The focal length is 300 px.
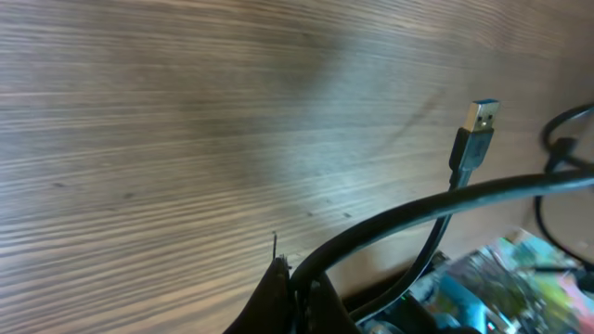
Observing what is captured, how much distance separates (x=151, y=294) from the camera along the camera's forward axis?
0.244 meters

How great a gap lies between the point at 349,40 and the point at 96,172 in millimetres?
194

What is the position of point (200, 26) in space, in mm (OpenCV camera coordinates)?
(-55, -81, 171)

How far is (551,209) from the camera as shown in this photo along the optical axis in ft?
2.349

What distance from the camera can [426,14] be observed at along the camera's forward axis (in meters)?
0.255

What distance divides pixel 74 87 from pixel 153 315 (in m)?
0.198

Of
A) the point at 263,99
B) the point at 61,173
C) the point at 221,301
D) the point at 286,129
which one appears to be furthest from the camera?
the point at 221,301

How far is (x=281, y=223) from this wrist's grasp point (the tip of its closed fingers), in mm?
191

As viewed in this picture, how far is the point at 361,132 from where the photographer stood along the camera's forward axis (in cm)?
28.2

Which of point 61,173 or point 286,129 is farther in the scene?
point 286,129

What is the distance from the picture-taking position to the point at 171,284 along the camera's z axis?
0.822 feet

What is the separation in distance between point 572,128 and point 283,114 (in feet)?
2.171

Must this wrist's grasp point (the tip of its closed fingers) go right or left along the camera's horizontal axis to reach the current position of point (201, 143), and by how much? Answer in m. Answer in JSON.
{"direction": "left", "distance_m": 0.064}

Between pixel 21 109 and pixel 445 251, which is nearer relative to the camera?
pixel 21 109

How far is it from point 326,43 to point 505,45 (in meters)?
0.251

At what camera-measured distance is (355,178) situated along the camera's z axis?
310 millimetres

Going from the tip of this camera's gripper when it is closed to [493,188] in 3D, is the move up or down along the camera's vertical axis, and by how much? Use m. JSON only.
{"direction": "up", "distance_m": 0.027}

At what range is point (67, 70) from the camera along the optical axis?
149mm

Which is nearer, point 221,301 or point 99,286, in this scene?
point 99,286

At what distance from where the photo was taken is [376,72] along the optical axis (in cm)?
25.7

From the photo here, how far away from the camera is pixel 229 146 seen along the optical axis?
21.7 cm

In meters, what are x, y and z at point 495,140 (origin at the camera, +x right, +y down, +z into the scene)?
(0.290, -0.040, 0.439)

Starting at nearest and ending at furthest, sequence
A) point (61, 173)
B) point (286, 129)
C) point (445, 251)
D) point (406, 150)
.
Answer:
point (61, 173) < point (286, 129) < point (406, 150) < point (445, 251)

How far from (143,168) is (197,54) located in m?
0.080

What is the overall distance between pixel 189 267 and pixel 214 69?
0.165 meters

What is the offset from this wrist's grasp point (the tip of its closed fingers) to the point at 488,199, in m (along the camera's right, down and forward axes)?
(0.063, -0.024, 0.001)

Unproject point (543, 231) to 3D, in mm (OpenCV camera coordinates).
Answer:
(608, 157, 737)
